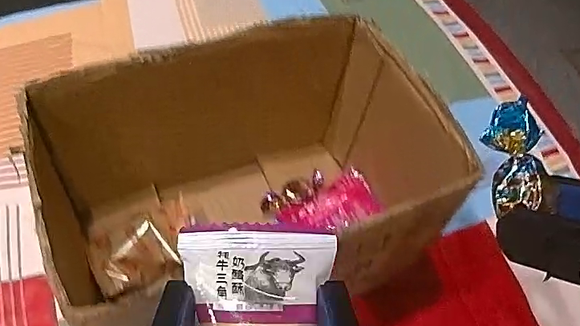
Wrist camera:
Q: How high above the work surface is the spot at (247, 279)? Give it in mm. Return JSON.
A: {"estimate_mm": 233}
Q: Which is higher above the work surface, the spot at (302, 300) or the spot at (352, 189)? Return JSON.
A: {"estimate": "spot at (302, 300)"}
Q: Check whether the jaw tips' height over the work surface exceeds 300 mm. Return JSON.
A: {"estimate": false}
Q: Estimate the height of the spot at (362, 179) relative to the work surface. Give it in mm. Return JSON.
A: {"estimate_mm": 38}
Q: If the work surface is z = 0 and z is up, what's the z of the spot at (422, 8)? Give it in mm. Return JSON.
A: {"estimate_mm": 0}
